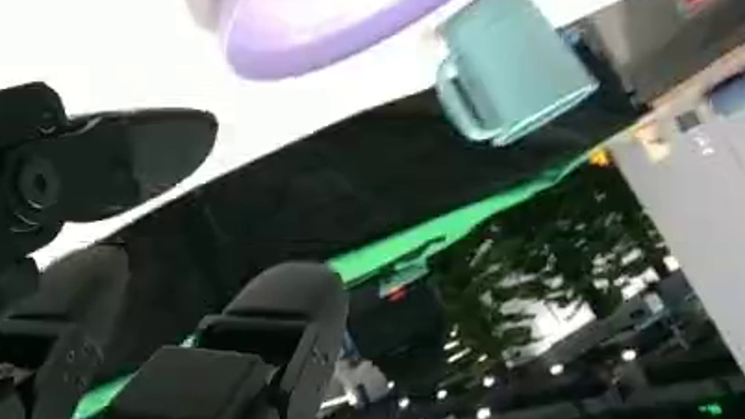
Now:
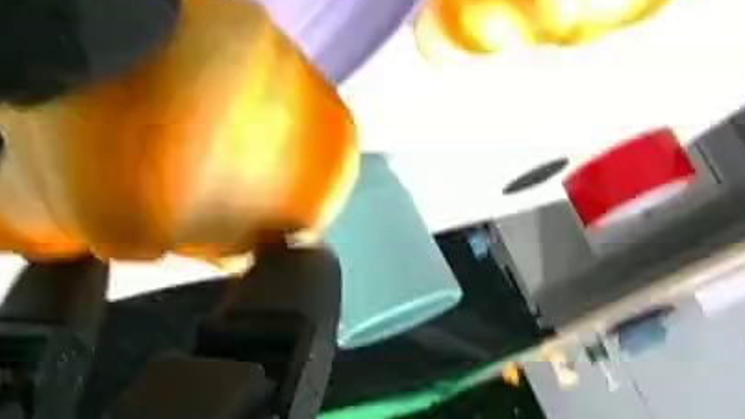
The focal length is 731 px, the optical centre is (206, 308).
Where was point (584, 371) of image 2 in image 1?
[675, 142]
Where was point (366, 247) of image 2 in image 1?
[514, 63]
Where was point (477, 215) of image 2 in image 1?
[582, 12]
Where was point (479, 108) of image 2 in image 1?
out of view
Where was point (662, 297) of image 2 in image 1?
out of view
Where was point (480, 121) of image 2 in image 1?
out of view
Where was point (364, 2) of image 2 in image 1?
out of view
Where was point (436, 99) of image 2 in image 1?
out of view
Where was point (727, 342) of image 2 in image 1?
out of view
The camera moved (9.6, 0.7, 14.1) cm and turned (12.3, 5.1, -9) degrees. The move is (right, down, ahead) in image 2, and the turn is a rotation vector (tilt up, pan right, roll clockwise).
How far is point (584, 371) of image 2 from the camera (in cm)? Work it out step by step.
In image 1: (675, 142)
Lens distortion: small
With the camera's turn undone = (675, 142) rotated by (-12.3, -5.1, 9) degrees = (589, 371)
Shift in x = 589 − 584 = 5 px, too small to triangulate
Estimated depth ≈ 243.1 cm
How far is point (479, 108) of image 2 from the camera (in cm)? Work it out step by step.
In image 1: out of view, so can't triangulate
Estimated depth ≈ 42.4 cm
